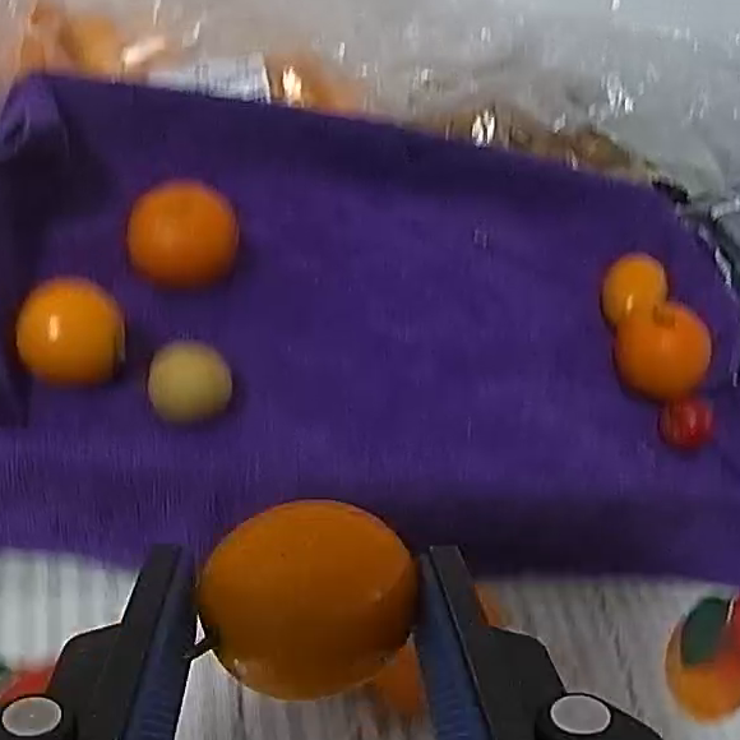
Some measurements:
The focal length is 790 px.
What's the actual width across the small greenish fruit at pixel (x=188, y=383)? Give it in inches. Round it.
1 inch

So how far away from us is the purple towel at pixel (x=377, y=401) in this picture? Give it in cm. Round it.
28 centimetres

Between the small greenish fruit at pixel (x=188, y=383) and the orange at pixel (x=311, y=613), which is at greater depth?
the small greenish fruit

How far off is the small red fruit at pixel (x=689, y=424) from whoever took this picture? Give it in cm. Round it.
29 centimetres

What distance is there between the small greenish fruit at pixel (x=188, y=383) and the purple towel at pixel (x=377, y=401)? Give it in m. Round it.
0.07 metres

